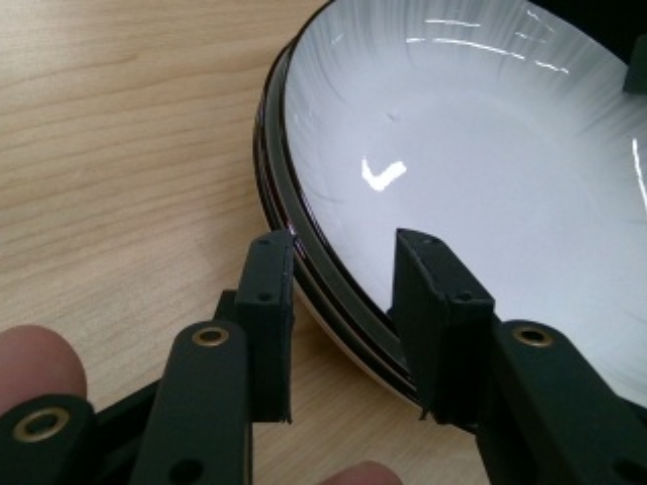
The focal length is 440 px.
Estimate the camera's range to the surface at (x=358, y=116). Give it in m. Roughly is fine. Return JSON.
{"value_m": 0.17}

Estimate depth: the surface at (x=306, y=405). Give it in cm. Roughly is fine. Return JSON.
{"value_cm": 14}

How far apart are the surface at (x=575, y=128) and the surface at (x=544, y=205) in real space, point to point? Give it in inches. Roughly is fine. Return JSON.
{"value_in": 2}

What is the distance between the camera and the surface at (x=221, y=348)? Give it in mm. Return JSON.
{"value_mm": 65}

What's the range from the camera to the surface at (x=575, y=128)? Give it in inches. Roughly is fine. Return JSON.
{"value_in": 8}

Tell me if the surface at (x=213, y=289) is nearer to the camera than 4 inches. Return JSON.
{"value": false}

